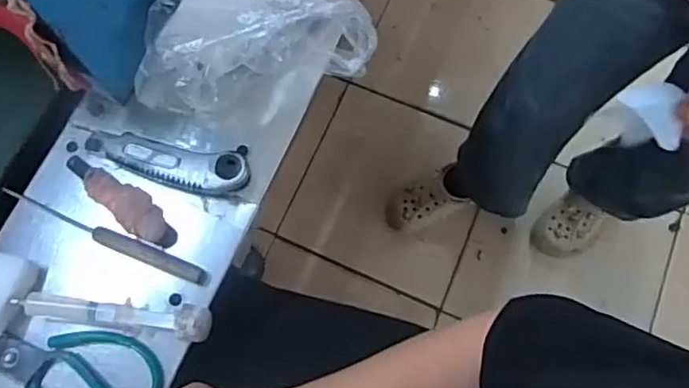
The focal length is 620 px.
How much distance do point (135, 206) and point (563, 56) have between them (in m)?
0.545

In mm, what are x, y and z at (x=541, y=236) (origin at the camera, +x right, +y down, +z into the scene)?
(419, 88, 1341)

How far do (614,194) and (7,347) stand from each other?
108.7cm

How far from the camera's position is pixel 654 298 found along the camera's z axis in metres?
1.356

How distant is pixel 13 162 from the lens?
0.578 meters

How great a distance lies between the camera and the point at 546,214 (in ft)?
4.366

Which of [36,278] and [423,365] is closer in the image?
[423,365]

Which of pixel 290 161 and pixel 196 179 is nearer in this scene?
pixel 196 179

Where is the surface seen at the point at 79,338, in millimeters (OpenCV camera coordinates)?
(-219, 118, 515)

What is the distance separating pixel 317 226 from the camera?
1402 mm

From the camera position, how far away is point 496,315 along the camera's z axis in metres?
0.440

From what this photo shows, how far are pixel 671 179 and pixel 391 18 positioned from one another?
2.630 ft

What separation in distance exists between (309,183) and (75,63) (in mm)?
956

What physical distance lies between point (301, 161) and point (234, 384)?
2.766 ft

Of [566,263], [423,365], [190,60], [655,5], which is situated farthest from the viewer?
[566,263]

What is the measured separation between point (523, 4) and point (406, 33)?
287 millimetres

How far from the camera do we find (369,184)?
4.713ft

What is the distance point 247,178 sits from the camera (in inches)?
21.34

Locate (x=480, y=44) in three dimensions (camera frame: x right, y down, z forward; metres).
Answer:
(0.349, -0.386, 1.559)

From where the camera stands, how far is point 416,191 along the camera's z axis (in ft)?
4.378

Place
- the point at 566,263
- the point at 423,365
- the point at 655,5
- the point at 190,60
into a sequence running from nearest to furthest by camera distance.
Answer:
1. the point at 423,365
2. the point at 190,60
3. the point at 655,5
4. the point at 566,263

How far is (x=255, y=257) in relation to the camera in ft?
4.473
